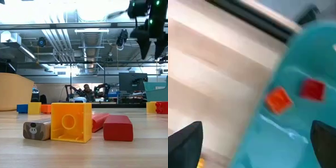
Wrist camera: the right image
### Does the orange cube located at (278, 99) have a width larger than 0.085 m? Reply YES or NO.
NO

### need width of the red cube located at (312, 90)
~0.040 m

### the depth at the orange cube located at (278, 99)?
~0.293 m

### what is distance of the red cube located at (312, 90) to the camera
~0.297 m

